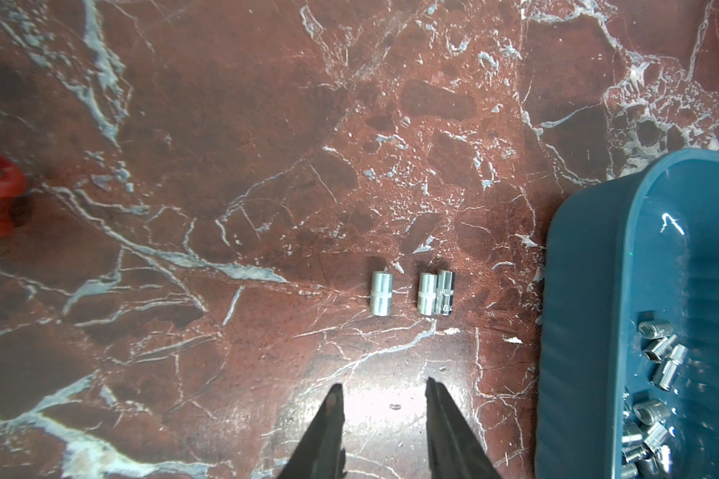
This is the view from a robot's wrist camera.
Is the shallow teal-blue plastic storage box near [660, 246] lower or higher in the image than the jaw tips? Higher.
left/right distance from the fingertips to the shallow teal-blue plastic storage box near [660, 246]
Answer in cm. Right 22.6 centimeters.
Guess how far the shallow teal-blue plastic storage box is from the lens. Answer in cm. 22.4 centimeters.
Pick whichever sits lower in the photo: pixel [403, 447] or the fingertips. Pixel [403, 447].
